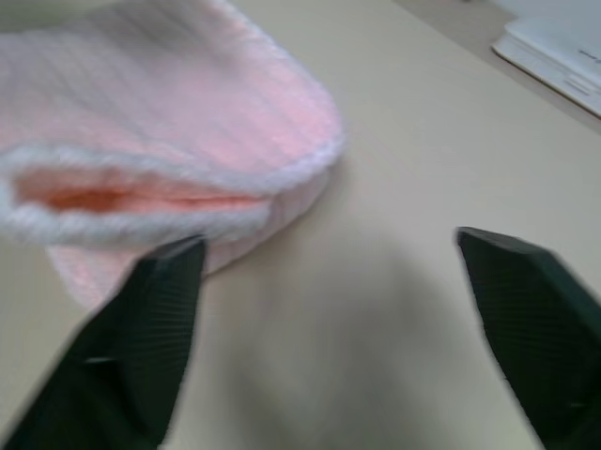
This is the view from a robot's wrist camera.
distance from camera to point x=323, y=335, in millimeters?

approx. 149 mm

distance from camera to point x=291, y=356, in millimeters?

approx. 140 mm

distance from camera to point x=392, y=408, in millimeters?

approx. 135 mm

